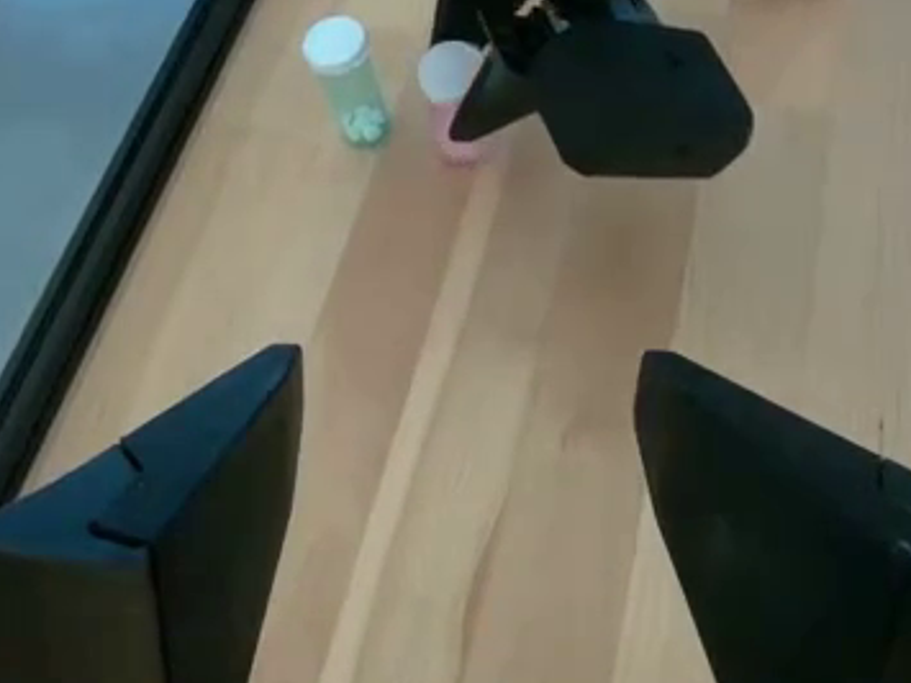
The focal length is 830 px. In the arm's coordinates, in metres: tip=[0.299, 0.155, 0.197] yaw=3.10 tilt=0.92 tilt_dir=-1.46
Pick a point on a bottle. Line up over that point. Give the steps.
Bottle: pixel (334, 42)
Where the gripper would land: (546, 614)
Gap right in the picture: about -0.064 m
Gap up in the picture: about 0.211 m
Picture right, in the arm's axes = (cos(yaw), sin(yaw)) = (cos(3.10), sin(3.10)) = (-0.999, 0.042)
Picture up, in the arm's axes = (-sin(yaw), cos(yaw)) = (-0.042, -0.999)
Move = gap right * picture right + gap up * picture up = -0.064 * (-0.999, 0.042) + 0.211 * (-0.042, -0.999) = (0.055, -0.213) m
Goal = tip + move = (0.299, 0.155) + (0.055, -0.213) = (0.354, -0.058) m
Distance to move = sqrt(0.055^2 + (-0.213)^2) = 0.220 m
Lined up to begin with (within 0.02 m)? 0.220 >= 0.02, so no
